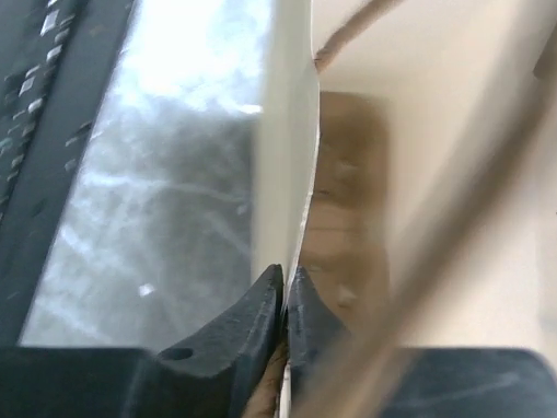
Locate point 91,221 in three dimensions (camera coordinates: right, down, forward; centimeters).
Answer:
(-13.8, 0.9, 32.5)

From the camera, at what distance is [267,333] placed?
8.7 centimetres

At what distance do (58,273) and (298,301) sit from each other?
265mm

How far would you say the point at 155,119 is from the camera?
0.344 m

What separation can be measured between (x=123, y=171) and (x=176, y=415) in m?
0.319

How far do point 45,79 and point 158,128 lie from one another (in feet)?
0.266

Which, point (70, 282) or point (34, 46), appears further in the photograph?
point (70, 282)

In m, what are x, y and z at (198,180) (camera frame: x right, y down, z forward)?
(-0.067, -0.024, 0.365)

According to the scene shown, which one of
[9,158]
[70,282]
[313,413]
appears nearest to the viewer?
[313,413]

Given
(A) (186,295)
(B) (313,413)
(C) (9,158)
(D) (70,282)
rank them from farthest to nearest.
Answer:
(A) (186,295) → (D) (70,282) → (C) (9,158) → (B) (313,413)

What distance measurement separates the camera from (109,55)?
32.5 cm

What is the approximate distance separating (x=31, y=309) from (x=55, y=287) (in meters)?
0.021

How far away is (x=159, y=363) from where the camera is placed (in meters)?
0.033

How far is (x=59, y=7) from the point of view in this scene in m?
0.303

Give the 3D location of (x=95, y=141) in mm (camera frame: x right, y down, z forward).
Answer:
(-133, -49, 322)

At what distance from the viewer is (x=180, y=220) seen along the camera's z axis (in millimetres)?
360

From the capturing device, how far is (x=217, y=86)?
368 millimetres

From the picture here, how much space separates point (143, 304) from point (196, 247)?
0.062 m

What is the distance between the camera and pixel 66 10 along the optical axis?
30.5 cm

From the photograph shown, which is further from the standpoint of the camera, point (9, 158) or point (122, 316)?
point (122, 316)

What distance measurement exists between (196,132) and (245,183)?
62 millimetres

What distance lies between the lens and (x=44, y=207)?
1.022ft

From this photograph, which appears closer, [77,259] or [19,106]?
[19,106]
